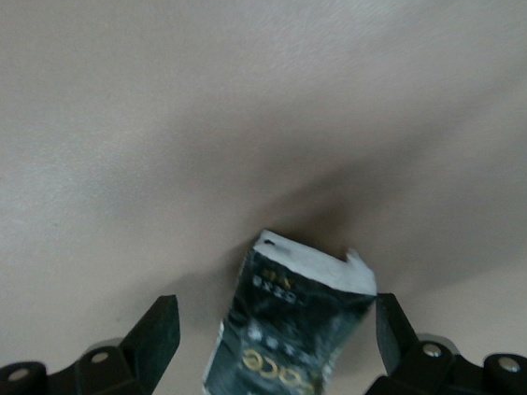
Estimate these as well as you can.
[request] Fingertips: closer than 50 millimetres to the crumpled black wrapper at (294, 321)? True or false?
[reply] true
